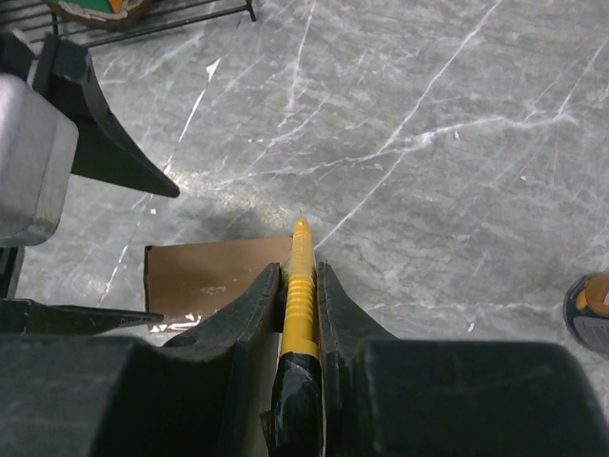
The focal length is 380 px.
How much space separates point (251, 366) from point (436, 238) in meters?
0.317

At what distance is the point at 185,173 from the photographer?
1.248ft

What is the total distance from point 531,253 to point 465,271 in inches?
2.57

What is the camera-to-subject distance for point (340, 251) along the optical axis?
0.363 meters

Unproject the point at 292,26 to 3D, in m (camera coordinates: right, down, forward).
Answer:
(-0.020, -0.213, 0.395)

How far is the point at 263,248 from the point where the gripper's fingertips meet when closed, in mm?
119

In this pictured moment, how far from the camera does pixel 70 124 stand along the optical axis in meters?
0.116

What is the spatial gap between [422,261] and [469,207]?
7.0 centimetres

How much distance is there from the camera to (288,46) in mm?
392

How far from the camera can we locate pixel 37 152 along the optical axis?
101 mm

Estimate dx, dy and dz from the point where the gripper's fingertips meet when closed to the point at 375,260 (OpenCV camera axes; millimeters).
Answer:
(66, 14, 211)

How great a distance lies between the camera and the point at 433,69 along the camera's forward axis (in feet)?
1.251

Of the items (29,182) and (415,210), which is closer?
(29,182)

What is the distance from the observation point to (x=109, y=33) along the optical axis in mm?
401

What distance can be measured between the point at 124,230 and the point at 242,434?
354 mm

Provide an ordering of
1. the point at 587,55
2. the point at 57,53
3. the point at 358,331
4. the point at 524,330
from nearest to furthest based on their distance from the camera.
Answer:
the point at 358,331, the point at 57,53, the point at 524,330, the point at 587,55

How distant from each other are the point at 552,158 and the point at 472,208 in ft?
0.309

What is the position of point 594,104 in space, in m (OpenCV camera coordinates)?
(0.281, -0.122, 0.368)

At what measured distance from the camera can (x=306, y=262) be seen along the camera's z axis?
0.484ft

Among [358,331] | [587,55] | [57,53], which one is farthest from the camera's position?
[587,55]

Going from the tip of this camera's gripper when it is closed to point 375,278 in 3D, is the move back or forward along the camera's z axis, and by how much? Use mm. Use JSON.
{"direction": "forward", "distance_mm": 209}

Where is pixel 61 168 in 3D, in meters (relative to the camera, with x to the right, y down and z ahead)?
(-0.075, -0.017, 0.110)

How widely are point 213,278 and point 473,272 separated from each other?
24.0 cm

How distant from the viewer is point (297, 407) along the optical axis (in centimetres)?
8.3

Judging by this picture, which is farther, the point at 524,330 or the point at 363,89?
the point at 363,89

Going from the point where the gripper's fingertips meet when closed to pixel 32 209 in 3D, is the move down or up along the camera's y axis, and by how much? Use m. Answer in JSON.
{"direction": "up", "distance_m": 0.023}

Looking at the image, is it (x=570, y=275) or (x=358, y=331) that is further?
(x=570, y=275)
